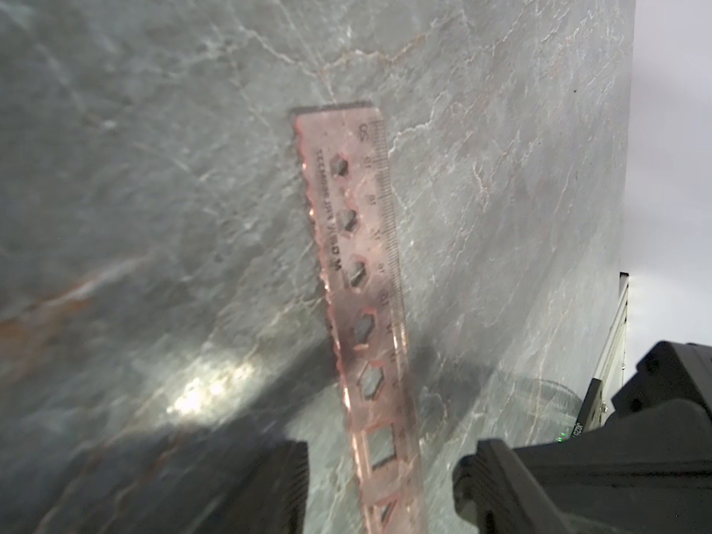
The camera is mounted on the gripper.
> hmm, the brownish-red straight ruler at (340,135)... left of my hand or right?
left
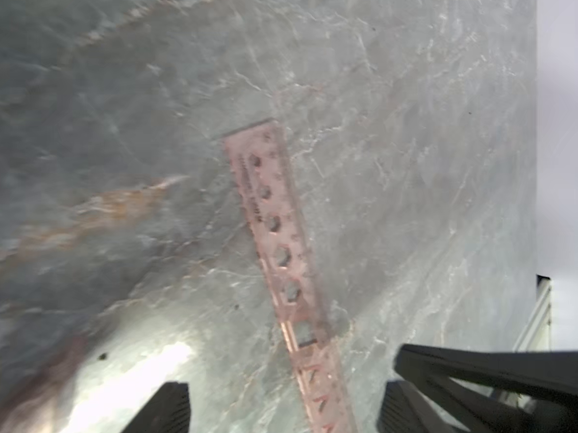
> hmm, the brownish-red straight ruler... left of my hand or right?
left
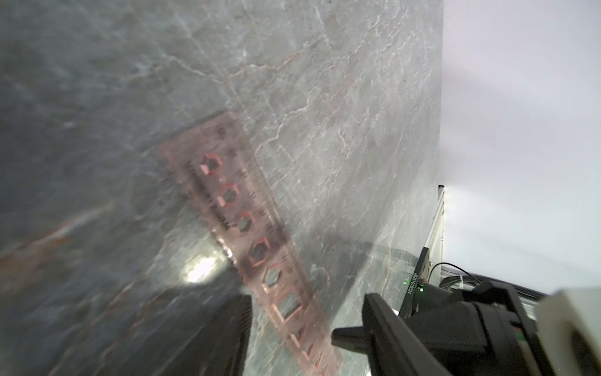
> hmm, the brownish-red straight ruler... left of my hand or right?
left
